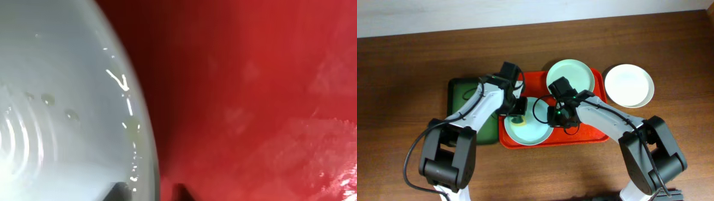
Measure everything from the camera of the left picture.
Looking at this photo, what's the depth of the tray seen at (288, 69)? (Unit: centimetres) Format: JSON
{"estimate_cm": 8.6}
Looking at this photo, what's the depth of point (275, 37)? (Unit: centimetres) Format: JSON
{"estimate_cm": 8.3}
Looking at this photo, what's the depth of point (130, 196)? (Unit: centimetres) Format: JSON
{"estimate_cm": 11.2}
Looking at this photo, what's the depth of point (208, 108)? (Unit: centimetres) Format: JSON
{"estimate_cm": 9.5}
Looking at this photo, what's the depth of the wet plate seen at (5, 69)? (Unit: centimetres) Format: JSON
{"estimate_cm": 10.1}
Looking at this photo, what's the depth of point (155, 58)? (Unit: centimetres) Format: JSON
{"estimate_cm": 9.3}
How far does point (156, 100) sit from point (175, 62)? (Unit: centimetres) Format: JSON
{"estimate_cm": 1.5}
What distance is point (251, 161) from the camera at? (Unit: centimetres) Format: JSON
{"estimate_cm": 9.9}
